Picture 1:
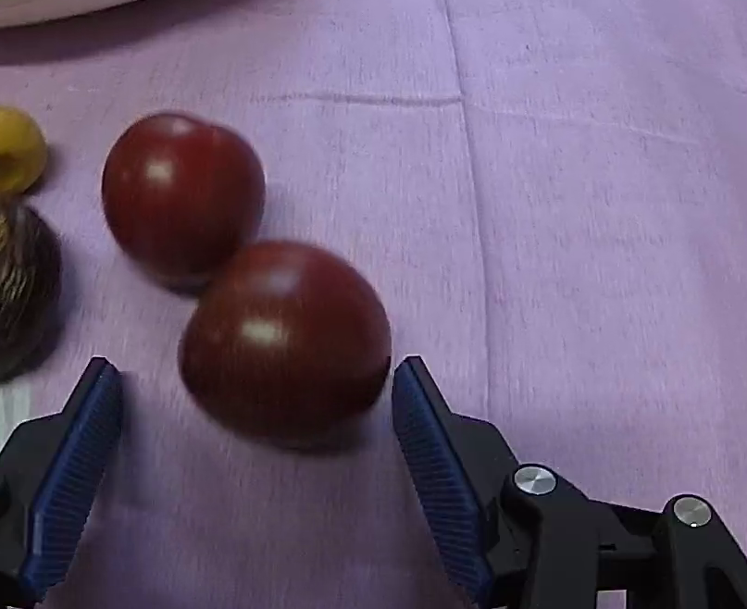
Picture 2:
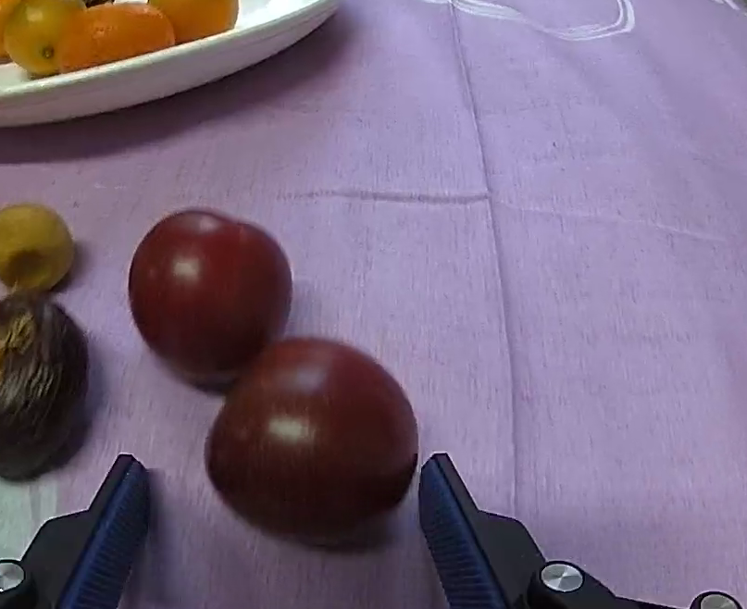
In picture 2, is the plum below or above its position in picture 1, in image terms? below
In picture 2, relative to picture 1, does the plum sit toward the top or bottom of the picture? bottom
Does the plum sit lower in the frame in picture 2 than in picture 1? yes
